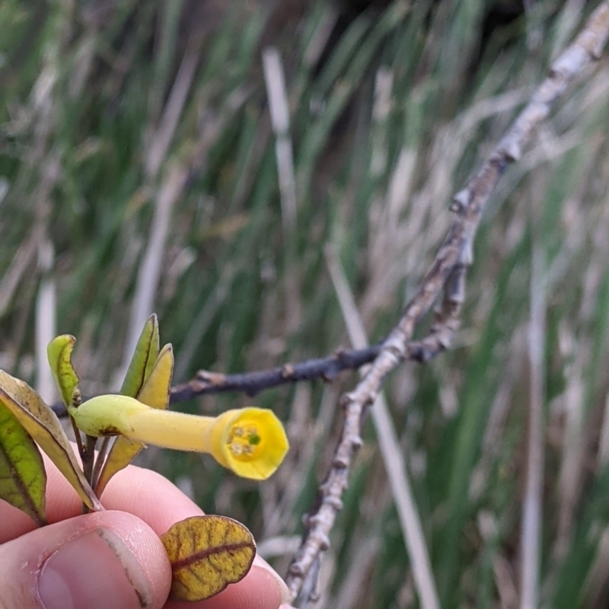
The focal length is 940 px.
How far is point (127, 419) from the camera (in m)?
0.146
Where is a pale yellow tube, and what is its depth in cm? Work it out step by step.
Location: (192, 433)
Endpoints: (70, 409), (288, 448)
Apparent size = √((288 − 70)² + (448 − 409)²) = 221 px
True size ≈ 3.3 cm
Distance from the camera = focal length × true size ÷ apparent size = 940 × 3.3 ÷ 221 = 14.0 cm
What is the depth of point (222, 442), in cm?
13.4
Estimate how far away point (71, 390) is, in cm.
16.0
